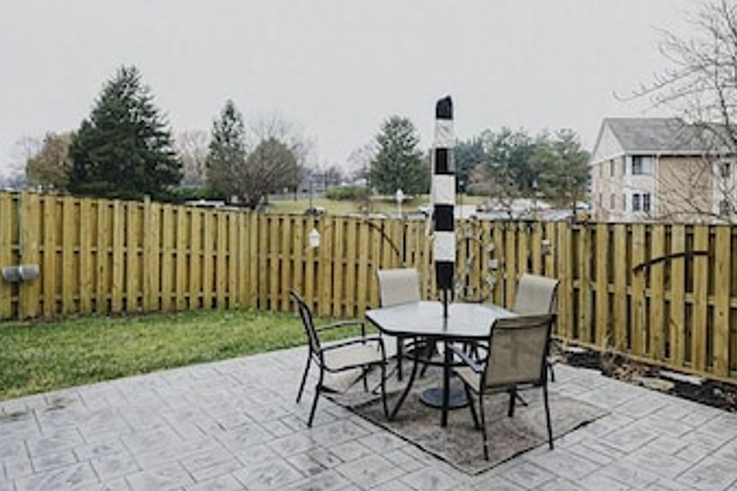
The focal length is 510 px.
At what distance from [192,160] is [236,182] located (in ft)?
27.2

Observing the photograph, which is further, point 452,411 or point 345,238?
point 345,238

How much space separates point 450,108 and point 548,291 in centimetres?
185

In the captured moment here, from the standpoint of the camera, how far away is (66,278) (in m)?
8.25

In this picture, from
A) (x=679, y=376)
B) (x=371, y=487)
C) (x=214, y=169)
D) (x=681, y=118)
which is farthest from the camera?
(x=214, y=169)

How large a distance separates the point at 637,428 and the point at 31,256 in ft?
26.5

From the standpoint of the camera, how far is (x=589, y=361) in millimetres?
5315

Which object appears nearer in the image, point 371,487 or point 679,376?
point 371,487

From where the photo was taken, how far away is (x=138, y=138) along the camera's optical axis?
23265mm

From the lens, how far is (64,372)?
550 cm

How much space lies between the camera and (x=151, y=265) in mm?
8841

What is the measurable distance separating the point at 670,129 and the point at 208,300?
356 inches

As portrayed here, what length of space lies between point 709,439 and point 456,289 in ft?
13.0

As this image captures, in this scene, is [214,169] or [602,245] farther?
[214,169]

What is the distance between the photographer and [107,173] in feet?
75.0

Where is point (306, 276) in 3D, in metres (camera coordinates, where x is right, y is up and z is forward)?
(-1.00, -0.44, 9.01)

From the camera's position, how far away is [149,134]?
77.1 feet

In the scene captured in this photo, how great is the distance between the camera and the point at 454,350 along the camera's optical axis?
422cm

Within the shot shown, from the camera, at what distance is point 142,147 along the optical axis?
76.4ft

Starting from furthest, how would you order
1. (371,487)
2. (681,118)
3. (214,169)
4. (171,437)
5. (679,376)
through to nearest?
1. (214,169)
2. (681,118)
3. (679,376)
4. (171,437)
5. (371,487)

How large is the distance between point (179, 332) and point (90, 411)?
9.75 ft

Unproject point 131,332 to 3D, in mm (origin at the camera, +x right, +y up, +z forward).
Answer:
(-3085, -1076, 7355)

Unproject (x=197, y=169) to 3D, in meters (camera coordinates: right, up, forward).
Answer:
(-9.94, 4.85, 31.19)
